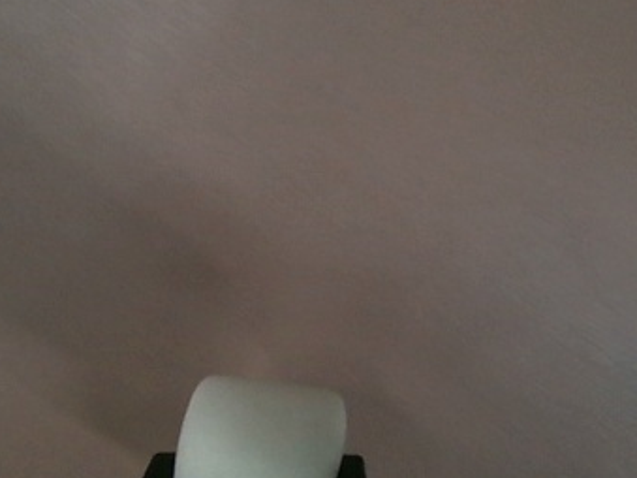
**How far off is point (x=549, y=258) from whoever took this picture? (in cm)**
Close to 22.4 centimetres.

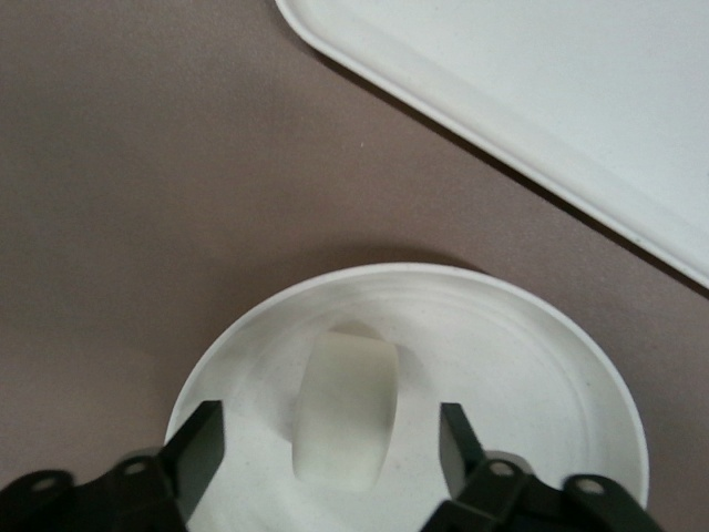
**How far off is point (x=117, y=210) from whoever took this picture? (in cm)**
Close to 17.8 centimetres.

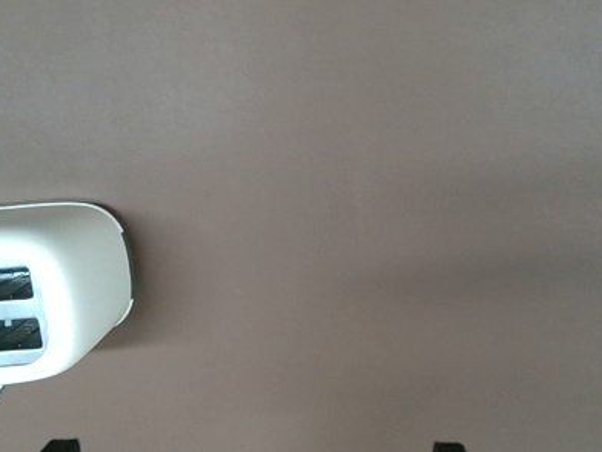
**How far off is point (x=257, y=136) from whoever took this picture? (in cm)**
Close to 60.0 centimetres.

